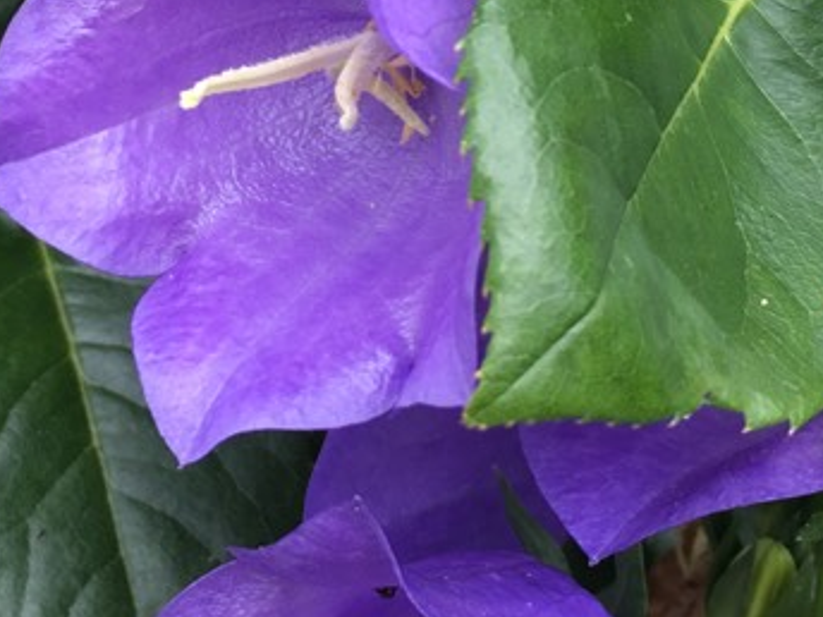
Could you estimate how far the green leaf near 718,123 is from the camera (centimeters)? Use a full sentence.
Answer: The range from the camera to the green leaf near 718,123 is 36.2 centimeters.
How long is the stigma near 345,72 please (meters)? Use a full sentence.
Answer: The actual length of the stigma near 345,72 is close to 0.029 meters.
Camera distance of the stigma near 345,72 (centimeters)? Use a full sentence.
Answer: The distance from the camera to the stigma near 345,72 is 38.0 centimeters.
